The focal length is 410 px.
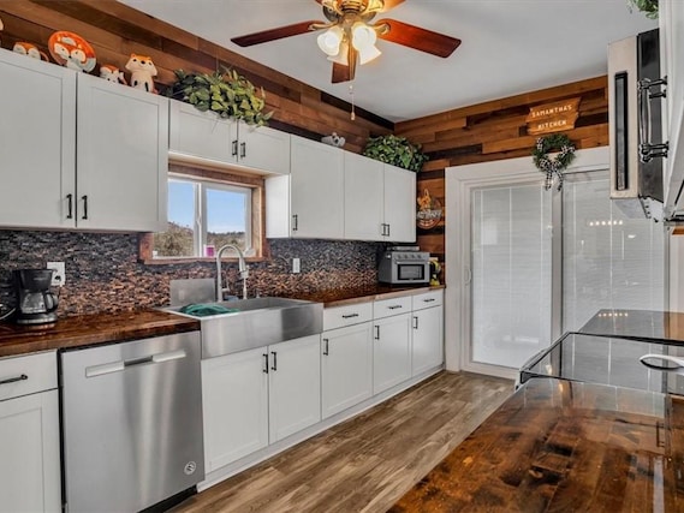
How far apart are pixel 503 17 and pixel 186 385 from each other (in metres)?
2.84

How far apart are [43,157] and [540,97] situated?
12.6 feet

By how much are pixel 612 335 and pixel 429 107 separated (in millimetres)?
2957

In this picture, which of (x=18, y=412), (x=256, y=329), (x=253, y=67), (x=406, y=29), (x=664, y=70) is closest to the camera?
(x=664, y=70)

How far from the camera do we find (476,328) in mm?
4337

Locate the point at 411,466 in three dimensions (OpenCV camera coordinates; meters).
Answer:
(0.42, 1.27, 2.48)

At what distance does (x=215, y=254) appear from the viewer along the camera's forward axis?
2937 millimetres

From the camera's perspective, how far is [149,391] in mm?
1968

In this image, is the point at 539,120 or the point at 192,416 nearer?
the point at 192,416

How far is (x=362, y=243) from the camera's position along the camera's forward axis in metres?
4.33

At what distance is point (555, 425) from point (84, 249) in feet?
7.81

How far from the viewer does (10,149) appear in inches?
71.5

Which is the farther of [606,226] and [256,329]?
[606,226]

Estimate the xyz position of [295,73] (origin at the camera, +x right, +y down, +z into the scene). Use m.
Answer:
(-0.39, -1.51, 3.42)

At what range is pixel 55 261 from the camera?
2.19m

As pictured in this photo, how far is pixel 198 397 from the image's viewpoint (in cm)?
216

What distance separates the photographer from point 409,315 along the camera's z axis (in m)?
3.82

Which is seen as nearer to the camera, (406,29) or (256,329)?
(406,29)

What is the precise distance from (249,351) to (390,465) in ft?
3.60

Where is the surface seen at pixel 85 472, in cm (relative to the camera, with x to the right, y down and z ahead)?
(-109, 92, 177)

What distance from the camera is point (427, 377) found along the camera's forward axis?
13.6ft

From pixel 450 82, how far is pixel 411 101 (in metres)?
0.53

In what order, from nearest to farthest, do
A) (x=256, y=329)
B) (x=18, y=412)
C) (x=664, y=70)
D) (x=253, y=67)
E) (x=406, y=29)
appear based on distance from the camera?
1. (x=664, y=70)
2. (x=18, y=412)
3. (x=406, y=29)
4. (x=256, y=329)
5. (x=253, y=67)
